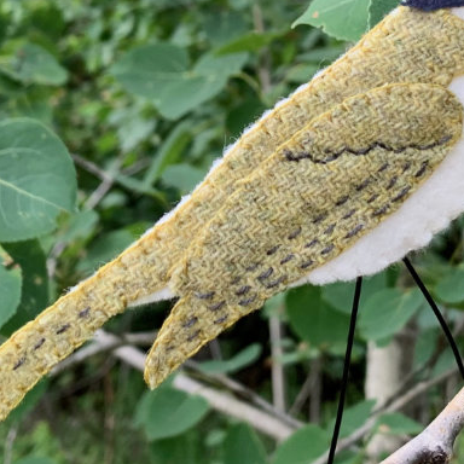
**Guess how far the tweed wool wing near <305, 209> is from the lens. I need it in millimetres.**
approx. 253 millimetres

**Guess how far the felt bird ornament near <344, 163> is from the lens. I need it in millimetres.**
approx. 254 millimetres

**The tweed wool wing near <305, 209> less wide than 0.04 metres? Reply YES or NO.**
YES

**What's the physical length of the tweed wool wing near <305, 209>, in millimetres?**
approx. 82 millimetres

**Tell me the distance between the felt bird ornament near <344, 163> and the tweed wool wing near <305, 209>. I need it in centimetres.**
approx. 1.2 centimetres

